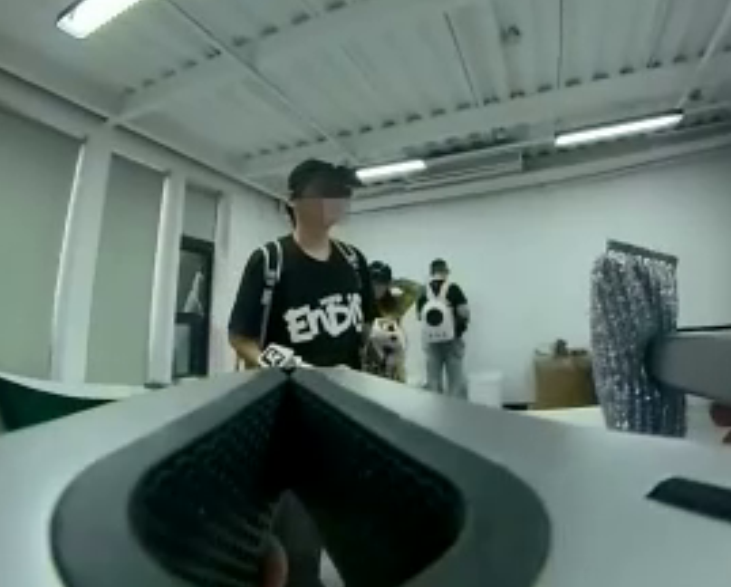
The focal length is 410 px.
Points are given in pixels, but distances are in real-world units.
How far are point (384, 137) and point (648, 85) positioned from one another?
235.9 centimetres

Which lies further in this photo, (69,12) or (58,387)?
(58,387)

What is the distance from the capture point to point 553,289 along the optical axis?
4.371m

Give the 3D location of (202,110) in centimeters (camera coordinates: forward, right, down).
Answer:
(308.1, -139.6, -153.8)

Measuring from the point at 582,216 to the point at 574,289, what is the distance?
0.777m

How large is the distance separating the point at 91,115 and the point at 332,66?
209.5 cm

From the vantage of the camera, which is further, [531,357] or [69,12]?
[531,357]

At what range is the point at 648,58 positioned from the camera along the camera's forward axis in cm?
266.1

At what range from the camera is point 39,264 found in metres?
2.514

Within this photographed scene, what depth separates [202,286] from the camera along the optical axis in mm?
4360

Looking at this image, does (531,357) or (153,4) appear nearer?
(153,4)

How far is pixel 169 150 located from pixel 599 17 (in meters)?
3.856

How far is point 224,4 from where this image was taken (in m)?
1.827

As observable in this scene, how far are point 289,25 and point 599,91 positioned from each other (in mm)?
2597

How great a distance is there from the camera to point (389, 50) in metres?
2.458

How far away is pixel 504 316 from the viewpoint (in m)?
4.546

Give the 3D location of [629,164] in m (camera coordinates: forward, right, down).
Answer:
(3.915, 2.810, -1.177)

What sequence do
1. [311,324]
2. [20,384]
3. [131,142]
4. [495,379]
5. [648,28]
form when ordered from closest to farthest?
[311,324] → [20,384] → [648,28] → [131,142] → [495,379]

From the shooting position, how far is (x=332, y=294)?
4.343ft

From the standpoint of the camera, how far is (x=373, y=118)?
137.82 inches

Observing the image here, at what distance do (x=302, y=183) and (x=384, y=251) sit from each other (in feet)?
12.282

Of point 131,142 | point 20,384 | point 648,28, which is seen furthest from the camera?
point 131,142

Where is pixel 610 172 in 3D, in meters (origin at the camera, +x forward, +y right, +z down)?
(4.112, 2.688, -1.151)
